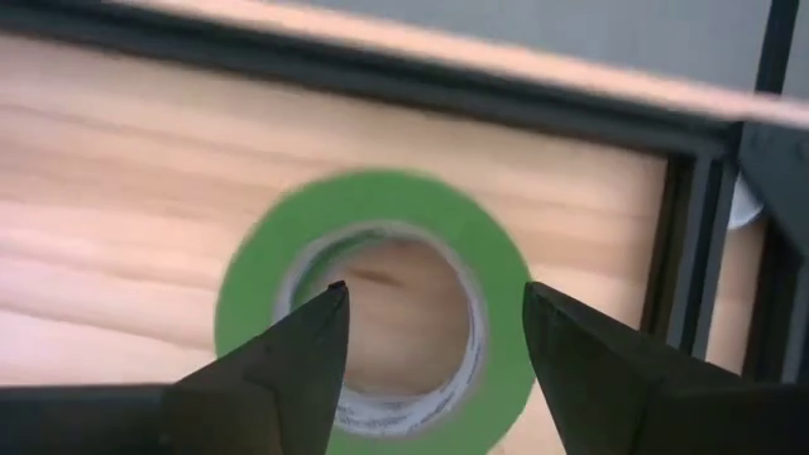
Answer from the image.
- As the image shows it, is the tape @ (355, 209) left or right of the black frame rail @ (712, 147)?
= left
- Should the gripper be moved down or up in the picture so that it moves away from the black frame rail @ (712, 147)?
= down
